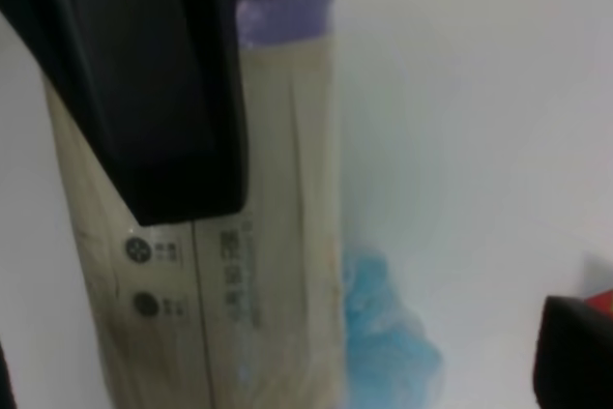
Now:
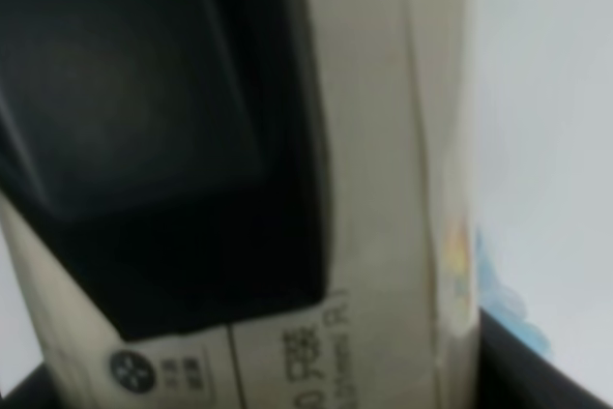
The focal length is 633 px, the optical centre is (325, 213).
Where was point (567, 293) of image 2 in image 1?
[464, 328]
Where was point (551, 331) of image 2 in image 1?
[449, 361]
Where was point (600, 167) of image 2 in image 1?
[494, 221]
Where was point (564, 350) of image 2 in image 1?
[460, 378]
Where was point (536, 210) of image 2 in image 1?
[440, 255]
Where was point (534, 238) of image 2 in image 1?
[438, 279]
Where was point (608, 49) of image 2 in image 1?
[502, 123]
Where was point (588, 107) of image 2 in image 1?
[485, 170]
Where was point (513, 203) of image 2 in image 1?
[420, 248]
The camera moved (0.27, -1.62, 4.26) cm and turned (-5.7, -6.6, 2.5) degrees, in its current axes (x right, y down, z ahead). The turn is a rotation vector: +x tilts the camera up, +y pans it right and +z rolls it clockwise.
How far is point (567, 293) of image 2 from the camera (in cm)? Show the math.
Match in image 1: (464, 328)
Lens distortion: small
Without the rotation = (464, 328) rotated by (5.7, 6.6, -2.5) degrees = (544, 259)
Shift in y = 259 − 293 = -34 px
Pixels from centre = 259 − 213 = 46 px
Depth = (focal length × move down − pixels from centre × move ahead) ÷ shift = (633 × (-1.62) − 46 × 4.26) ÷ (-34) = (-1025.46 − 195.96) ÷ (-34) = -1221.42 ÷ (-34) = 35.9 cm
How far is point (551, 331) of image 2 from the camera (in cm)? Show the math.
Match in image 1: (449, 361)
Lens distortion: small
Without the rotation = (449, 361) rotated by (5.7, 6.6, -2.5) degrees = (529, 292)
Shift in y = 292 − 331 = -39 px
Pixels from centre = 292 − 213 = 79 px
Depth = (focal length × move down − pixels from centre × move ahead) ÷ shift = (633 × (-1.62) − 79 × 4.26) ÷ (-39) = (-1025.46 − 336.54) ÷ (-39) = -1362 ÷ (-39) = 34.9 cm
